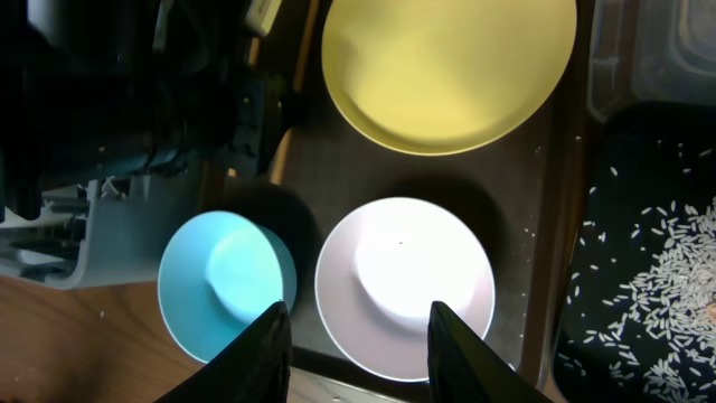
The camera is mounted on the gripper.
For the white bowl located at x=403, y=280, what's the left/right correction for the gripper, in centimetres?
Right by 3.7 cm
From where this photo was taken, how far away is the white bowl located at x=403, y=280, in centimetres?
28.2 cm
Work out how far left or right the black tray located at x=642, y=179 is from the claw. Measure in centimetres.
Right by 19.0 cm
How far forward is the black tray located at x=642, y=179, measured from the fingertips along where the gripper points, in centimetres?
15.2 cm
